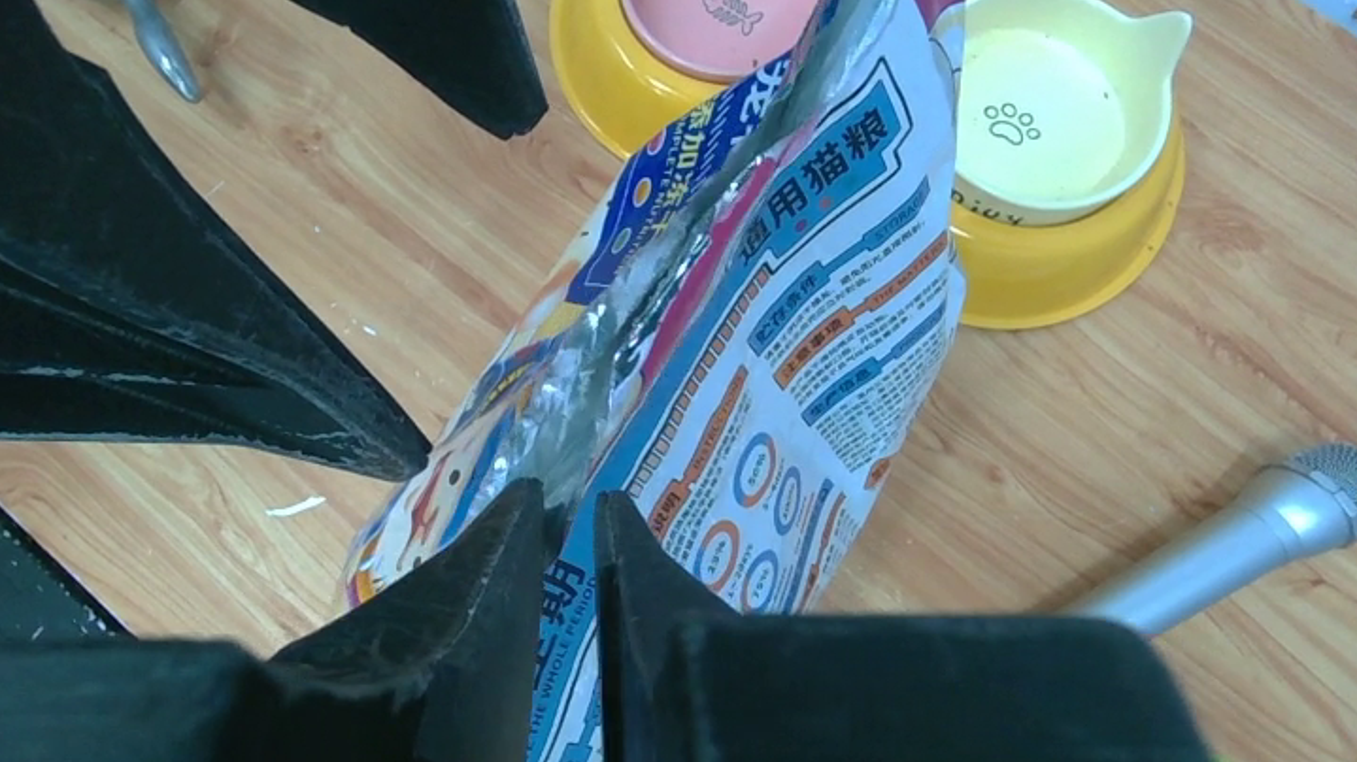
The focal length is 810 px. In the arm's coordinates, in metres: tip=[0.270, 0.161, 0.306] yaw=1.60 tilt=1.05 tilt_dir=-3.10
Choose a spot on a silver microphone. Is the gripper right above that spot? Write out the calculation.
Silver microphone: pixel (1322, 496)
Going straight down, the gripper lands at: (602, 528)
Gap right in the image ≈ 0.344 m
Gap up in the image ≈ 0.012 m
Image right, in the arm's axes = (cos(yaw), sin(yaw)) = (cos(1.60), sin(1.60)) = (-0.029, 1.000)
Image up, in the arm's axes = (-sin(yaw), cos(yaw)) = (-1.000, -0.029)
Move = gap right × image right + gap up × image up = 0.344 × (-0.029, 1.000) + 0.012 × (-1.000, -0.029) = (-0.022, 0.344) m
New position = tip + move = (0.270, 0.161) + (-0.022, 0.344) = (0.248, 0.505) m
Length of the move = √((-0.022)² + 0.344²) = 0.345 m
Lined up (within 0.02 m)? 0.345 ≥ 0.02, so no
